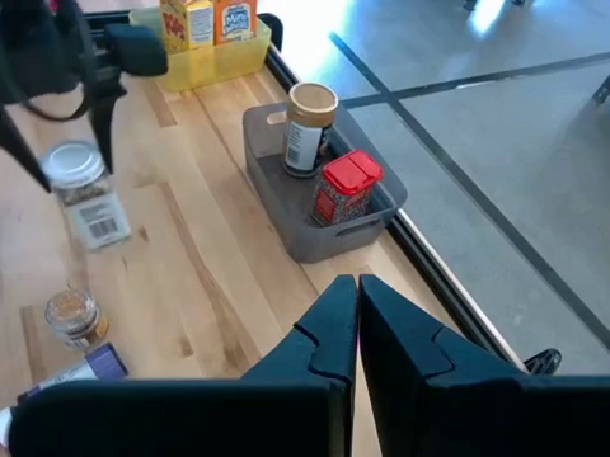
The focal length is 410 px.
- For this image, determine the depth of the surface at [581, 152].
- 2.21 m
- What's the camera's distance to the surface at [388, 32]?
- 2.65 m
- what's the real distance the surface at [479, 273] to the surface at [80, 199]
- 1.54 m
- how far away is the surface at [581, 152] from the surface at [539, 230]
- 0.76 m
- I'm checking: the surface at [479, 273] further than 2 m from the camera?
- nope
